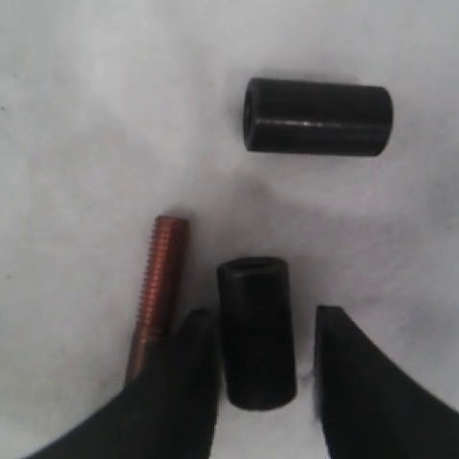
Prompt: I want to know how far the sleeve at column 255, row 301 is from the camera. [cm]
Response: 10.8 cm

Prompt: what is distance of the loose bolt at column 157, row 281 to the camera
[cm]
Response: 11.4 cm

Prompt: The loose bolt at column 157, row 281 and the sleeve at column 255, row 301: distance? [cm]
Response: 2.5 cm

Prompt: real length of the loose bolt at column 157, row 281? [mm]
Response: 34 mm

